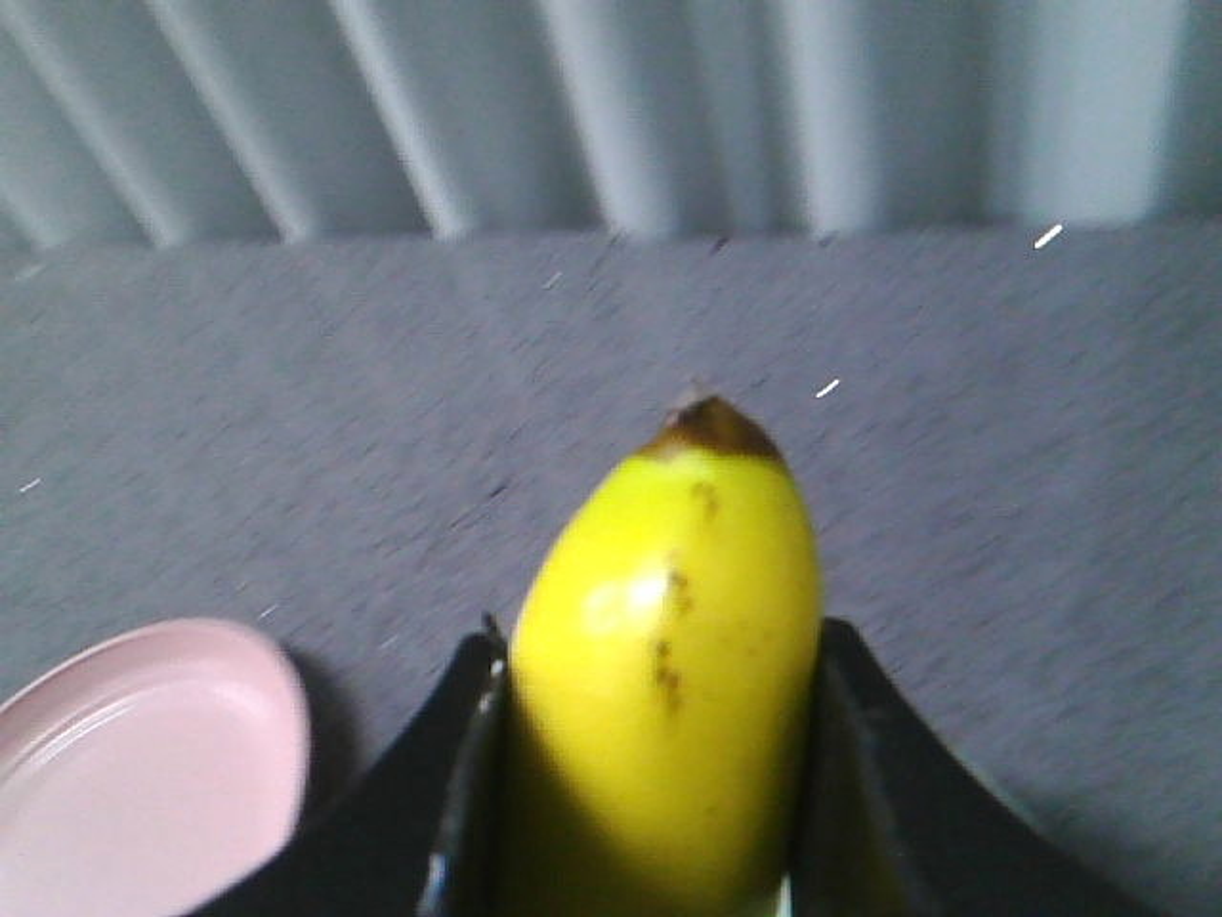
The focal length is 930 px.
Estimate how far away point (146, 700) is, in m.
0.42
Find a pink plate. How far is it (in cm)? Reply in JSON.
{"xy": [155, 755], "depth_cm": 40.3}
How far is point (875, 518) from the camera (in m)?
0.39
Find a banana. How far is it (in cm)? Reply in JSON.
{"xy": [663, 648], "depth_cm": 8.9}
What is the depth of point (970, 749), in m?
0.31
